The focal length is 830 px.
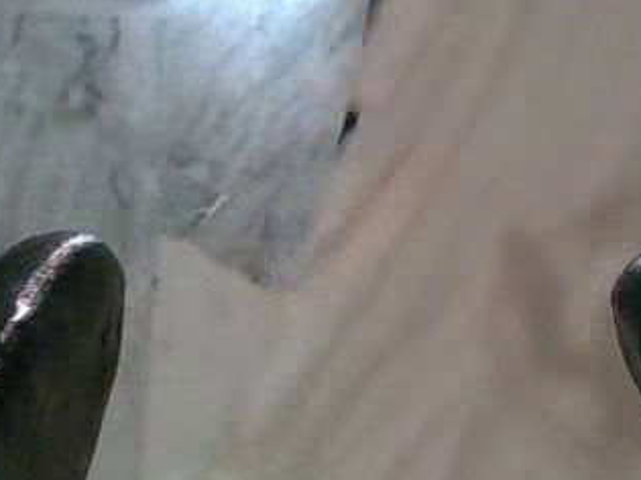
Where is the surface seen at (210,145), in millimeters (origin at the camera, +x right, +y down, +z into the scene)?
(-147, -127, 1118)

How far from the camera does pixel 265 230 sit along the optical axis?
103.7 centimetres

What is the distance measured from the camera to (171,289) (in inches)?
37.83

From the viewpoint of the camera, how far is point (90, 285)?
0.293 feet

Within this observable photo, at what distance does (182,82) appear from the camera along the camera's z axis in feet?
3.92

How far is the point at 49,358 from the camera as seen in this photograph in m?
0.07

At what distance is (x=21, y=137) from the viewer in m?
1.08

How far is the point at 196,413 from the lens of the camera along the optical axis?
2.859 ft

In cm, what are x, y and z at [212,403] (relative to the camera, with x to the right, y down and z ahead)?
(-11.4, 17.4, 88.2)

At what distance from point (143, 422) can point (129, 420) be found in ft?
0.05

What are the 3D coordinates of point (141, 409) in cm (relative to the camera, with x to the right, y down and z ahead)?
(-18.6, 17.7, 86.6)

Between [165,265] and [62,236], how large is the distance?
0.90 meters

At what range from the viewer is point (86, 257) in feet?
0.31

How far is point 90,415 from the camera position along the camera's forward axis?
0.09 meters
